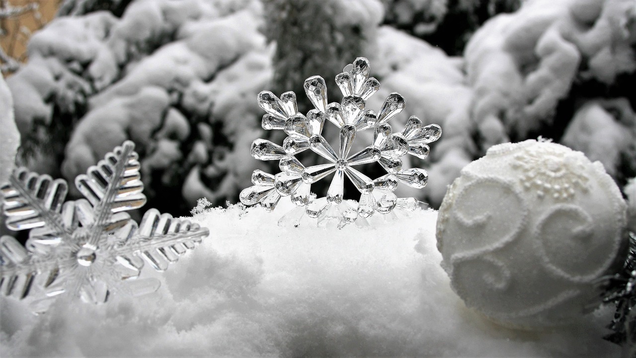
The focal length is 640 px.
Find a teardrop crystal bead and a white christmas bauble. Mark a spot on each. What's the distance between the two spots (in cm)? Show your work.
Teardrop crystal bead: pixel (359, 74), depth ≈ 31.7 cm
White christmas bauble: pixel (531, 233), depth ≈ 25.6 cm
Offset across the image ≈ 9.9 cm
Depth offset = 31.7 - 25.6 = 6.1 cm
Straight-line distance = √(offset across the image² + depth offset²) = √(9.9² + 6.1²) = 11.6 cm
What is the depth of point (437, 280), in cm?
29.5
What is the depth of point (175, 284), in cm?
28.3
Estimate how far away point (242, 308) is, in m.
0.278
